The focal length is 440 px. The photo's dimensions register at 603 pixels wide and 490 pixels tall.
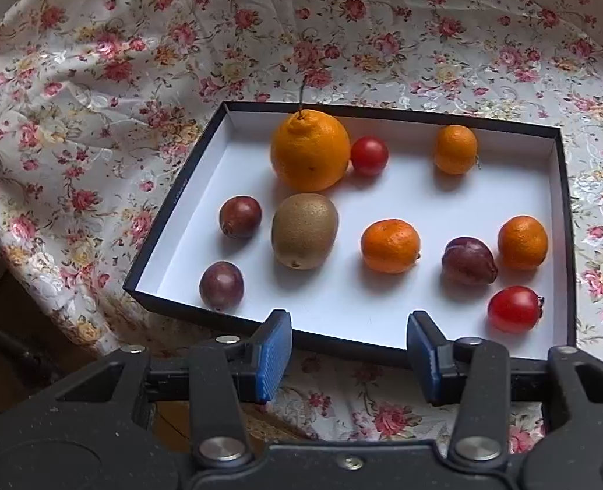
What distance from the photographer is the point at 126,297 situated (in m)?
0.381

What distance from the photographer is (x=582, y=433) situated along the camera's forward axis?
56 mm

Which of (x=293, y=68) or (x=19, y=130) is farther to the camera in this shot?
(x=293, y=68)

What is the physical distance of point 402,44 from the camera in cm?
43.9

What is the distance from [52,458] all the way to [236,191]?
358 millimetres

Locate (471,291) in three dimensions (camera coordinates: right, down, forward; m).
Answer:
(0.125, 0.035, 0.303)

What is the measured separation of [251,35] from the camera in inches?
17.16

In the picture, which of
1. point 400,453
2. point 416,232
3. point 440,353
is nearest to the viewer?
point 400,453

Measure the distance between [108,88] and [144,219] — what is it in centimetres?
13.6

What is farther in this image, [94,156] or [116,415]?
[94,156]

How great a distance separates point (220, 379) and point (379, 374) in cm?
22.7

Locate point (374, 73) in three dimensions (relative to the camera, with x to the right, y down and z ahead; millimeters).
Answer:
(79, -191, 453)

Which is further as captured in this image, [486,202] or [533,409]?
[486,202]

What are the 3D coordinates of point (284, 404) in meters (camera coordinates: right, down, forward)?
(-0.015, 0.116, 0.303)

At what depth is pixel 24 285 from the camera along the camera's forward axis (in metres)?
0.363

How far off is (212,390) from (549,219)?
32.8 cm

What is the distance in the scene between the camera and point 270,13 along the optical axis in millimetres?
426

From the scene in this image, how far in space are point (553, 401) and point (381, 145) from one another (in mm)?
310

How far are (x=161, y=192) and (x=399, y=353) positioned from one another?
295 millimetres

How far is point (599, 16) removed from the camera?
1.220ft

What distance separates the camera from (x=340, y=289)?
12.90 inches

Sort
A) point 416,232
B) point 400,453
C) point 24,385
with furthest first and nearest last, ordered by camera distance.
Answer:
point 24,385 → point 416,232 → point 400,453

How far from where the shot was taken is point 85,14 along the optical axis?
34.7 centimetres
